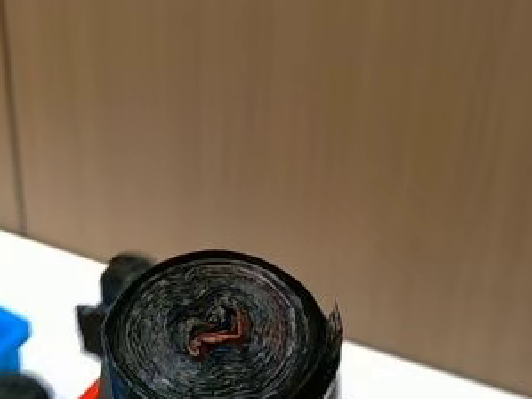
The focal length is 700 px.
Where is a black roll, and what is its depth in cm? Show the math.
Position in the image: (223, 348)
Edges: (114, 383), (331, 383)
Size in the image = 331 − 114 = 217 px
Actual size ≈ 3.9 cm
Distance = focal length × actual size / size in the image = 700 × 3.9 / 217 = 12.6 cm
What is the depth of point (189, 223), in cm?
63.0
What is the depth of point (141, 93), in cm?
60.8
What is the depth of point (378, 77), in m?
0.499
